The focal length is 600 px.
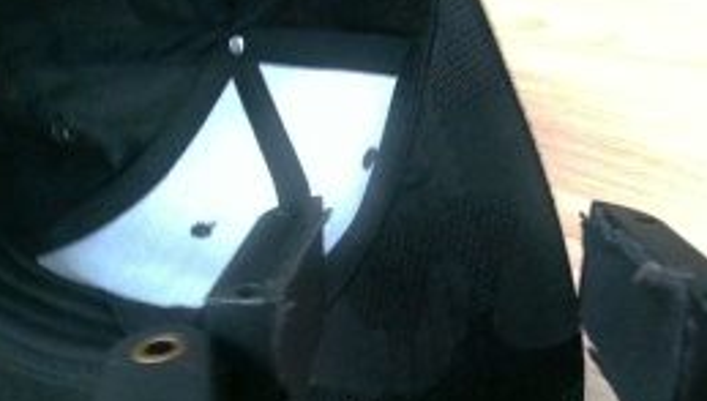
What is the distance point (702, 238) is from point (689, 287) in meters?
0.150

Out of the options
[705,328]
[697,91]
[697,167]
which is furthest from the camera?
[697,91]

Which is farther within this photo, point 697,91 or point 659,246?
point 697,91

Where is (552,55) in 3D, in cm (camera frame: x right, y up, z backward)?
(9.3, 6.7, -27.1)

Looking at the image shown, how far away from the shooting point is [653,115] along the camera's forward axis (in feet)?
0.778

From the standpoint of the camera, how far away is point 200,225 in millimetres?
234

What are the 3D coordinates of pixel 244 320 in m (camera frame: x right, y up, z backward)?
(-0.013, -0.015, -0.074)

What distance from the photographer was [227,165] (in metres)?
0.240

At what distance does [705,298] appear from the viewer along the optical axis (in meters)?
0.070

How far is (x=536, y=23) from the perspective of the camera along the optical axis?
28.8 centimetres

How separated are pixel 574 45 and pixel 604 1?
0.120ft

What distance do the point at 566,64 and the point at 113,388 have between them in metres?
0.250

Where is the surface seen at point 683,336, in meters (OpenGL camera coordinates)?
(0.041, -0.017, -0.071)

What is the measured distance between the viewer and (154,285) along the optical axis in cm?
22.3

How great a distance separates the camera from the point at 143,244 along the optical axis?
234 millimetres

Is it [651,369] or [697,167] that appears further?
[697,167]

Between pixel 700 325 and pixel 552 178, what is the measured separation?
0.165m

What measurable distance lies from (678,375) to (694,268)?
0.048ft

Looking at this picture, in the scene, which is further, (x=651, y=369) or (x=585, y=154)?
(x=585, y=154)

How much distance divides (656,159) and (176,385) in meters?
0.213

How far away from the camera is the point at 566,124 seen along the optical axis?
0.799 feet

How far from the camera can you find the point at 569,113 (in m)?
0.247

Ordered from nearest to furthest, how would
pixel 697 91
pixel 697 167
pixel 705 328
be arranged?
pixel 705 328 < pixel 697 167 < pixel 697 91
